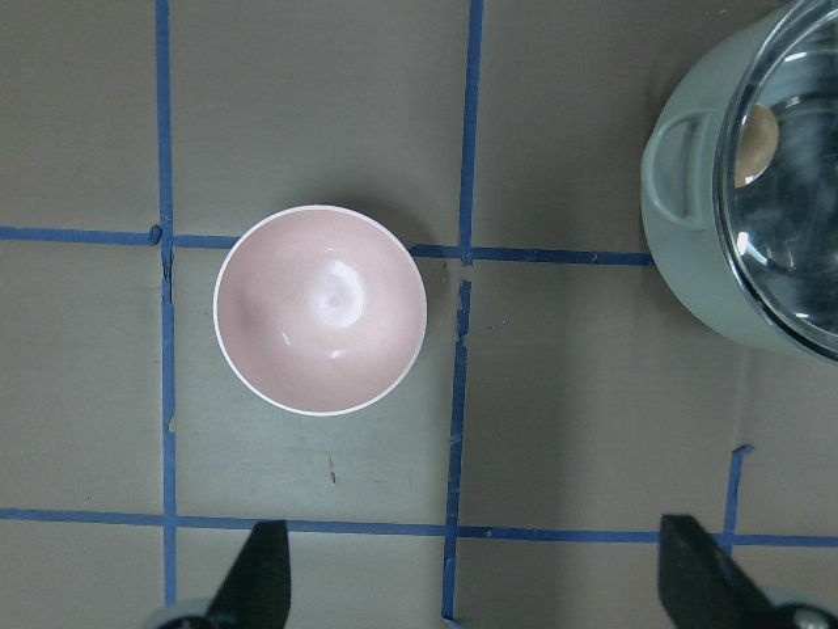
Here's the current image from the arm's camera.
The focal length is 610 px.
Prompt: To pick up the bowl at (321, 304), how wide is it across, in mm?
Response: 151 millimetres

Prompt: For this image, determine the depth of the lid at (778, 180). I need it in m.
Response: 0.450 metres

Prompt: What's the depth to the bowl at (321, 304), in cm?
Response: 48.7 centimetres

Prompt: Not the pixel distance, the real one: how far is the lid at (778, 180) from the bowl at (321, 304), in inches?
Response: 14.2 inches

